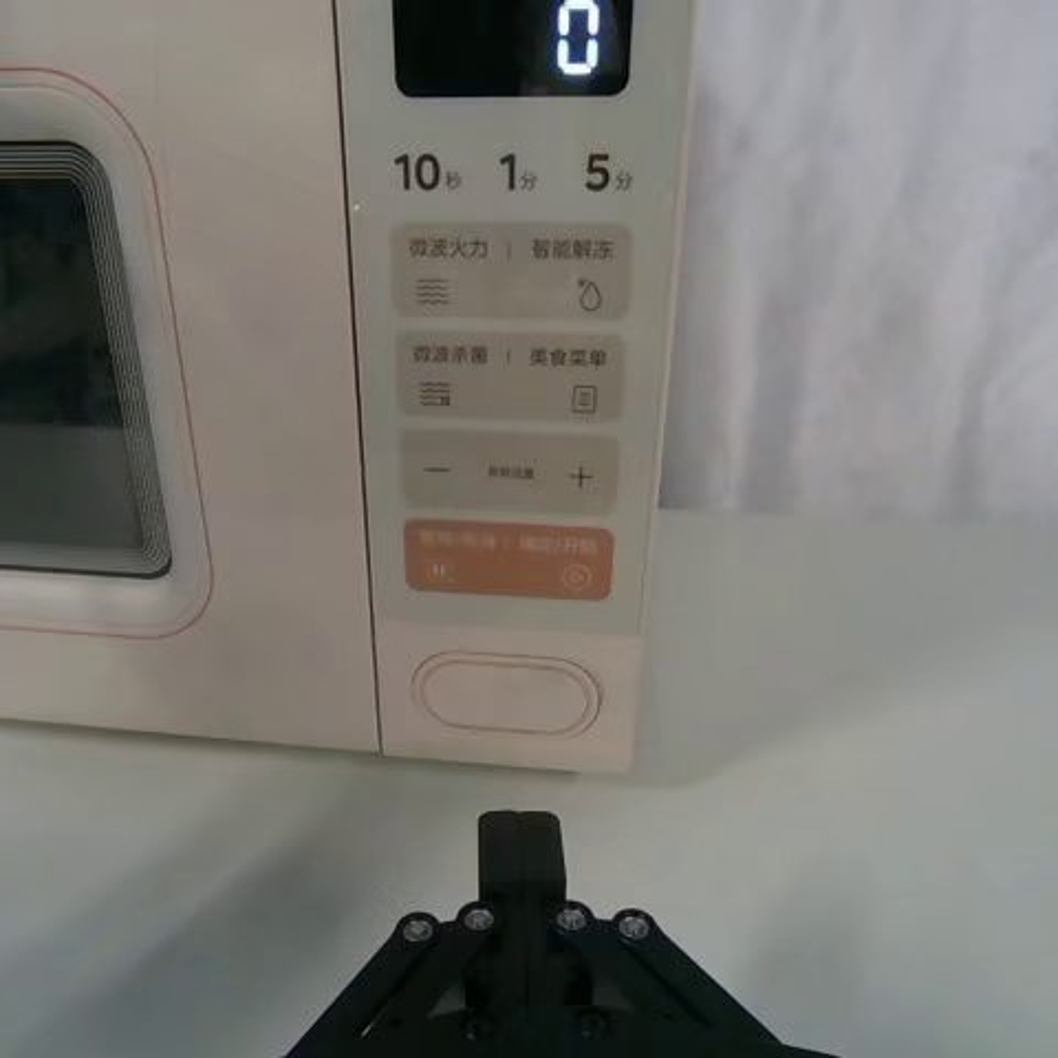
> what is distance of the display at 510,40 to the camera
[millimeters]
It's 189 millimeters away.
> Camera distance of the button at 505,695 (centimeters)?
26 centimeters from the camera.
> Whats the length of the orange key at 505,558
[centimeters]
About 6 centimeters, I think.
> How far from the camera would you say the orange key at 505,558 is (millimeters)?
Close to 243 millimeters.
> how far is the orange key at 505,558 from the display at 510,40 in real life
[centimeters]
About 13 centimeters, straight-line.
